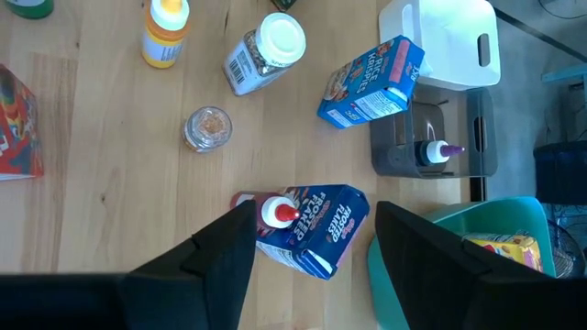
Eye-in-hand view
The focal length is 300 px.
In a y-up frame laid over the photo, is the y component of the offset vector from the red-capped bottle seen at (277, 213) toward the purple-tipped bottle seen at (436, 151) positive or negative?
positive
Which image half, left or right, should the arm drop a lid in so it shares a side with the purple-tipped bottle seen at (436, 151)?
right
